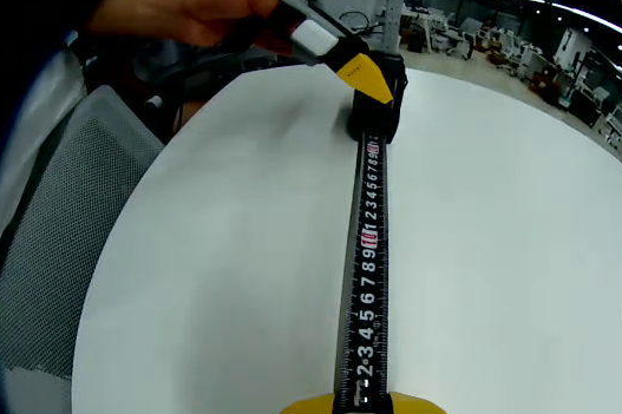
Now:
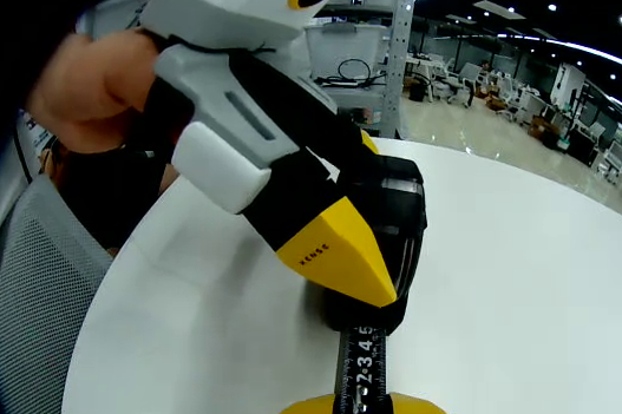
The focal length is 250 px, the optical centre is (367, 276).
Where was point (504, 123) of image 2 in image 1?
[504, 76]
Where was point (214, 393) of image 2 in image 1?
[270, 176]
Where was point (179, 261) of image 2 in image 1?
[237, 127]
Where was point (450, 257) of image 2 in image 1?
[429, 120]
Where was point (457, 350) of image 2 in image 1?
[435, 157]
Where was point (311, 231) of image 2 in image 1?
[354, 61]
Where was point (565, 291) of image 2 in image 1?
[522, 154]
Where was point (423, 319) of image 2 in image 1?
[411, 141]
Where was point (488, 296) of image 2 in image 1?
[456, 139]
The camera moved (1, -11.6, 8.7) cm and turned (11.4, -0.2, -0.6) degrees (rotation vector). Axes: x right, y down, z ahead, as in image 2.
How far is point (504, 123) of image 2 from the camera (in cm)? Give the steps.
Same point in image 1: (504, 76)
Lens distortion: too large to triangulate
Estimated depth: about 319.1 cm
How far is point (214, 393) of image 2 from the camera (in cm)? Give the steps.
Same point in image 1: (270, 176)
Lens distortion: too large to triangulate
Estimated depth: about 11.6 cm
